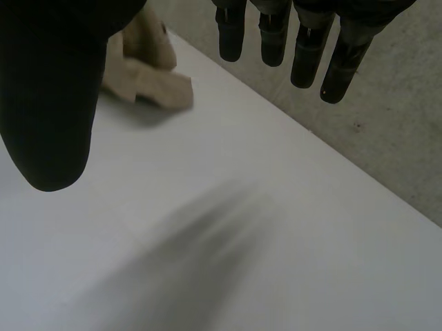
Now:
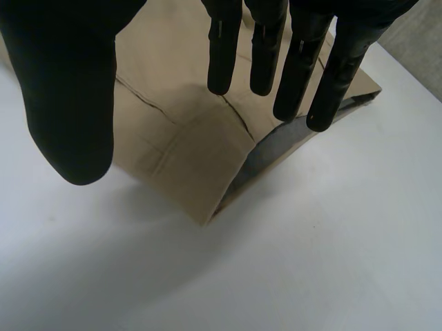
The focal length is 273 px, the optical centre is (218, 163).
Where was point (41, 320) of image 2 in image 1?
out of view
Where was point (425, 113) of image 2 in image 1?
[313, 162]
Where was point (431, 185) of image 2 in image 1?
[320, 245]
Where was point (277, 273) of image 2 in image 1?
out of view
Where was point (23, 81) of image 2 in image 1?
on the gripper
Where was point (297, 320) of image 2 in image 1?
out of view
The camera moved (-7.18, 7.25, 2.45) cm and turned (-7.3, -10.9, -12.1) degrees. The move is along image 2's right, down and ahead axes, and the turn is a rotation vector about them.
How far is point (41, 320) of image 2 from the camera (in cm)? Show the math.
Same point in image 1: out of view, so can't triangulate
Depth ≈ 11.8 cm
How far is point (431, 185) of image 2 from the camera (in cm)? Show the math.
Same point in image 1: (320, 245)
Lens distortion: small
With the camera's turn undone = (320, 245) rotated by (7.3, 10.9, 12.1) degrees = (361, 240)
Disparity in x = 361 - 431 = -70 px
Pixels from centre = 361 - 218 = 143 px
Depth = (focal length × move right - pixels from centre × move ahead) / disparity = (273 × (-7.18) - 143 × 2.45) / (-70) = (-1960.14 - 350.35) / (-70) = -2310.49 / (-70) = 33.0 cm
